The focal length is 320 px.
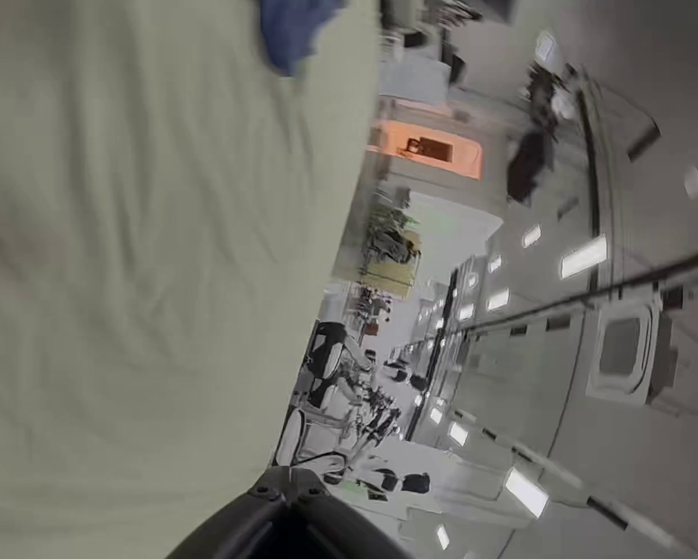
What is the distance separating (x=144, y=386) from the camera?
224 millimetres

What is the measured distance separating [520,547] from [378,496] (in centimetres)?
547.3

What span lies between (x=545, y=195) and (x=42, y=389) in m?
10.239

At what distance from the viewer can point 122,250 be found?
17.7 cm

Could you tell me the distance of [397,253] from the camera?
741.4cm

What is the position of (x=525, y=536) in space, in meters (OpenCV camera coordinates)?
(3.976, 4.887, 4.627)

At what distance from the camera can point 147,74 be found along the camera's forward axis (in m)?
0.154

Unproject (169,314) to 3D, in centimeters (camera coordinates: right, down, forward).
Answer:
(-15.3, 2.7, 24.7)

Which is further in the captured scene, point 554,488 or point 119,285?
point 554,488

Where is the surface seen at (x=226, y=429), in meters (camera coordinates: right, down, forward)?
(-0.191, 0.237, 0.449)

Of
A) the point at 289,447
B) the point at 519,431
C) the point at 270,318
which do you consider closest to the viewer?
the point at 270,318

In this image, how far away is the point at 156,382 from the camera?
24.1 cm

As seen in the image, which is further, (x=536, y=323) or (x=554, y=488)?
(x=536, y=323)

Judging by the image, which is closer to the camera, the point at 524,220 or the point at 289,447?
the point at 289,447

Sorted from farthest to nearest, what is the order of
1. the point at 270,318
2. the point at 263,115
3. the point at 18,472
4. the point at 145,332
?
the point at 270,318, the point at 263,115, the point at 145,332, the point at 18,472

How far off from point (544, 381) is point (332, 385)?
208.96 inches

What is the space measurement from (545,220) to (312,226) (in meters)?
9.656

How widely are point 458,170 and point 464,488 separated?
7128 mm

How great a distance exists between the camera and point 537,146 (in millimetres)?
6000

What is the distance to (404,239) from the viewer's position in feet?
24.101

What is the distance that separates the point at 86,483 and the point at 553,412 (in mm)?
7846

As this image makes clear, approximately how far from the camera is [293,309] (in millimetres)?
699

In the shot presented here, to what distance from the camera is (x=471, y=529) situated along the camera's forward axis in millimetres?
6103
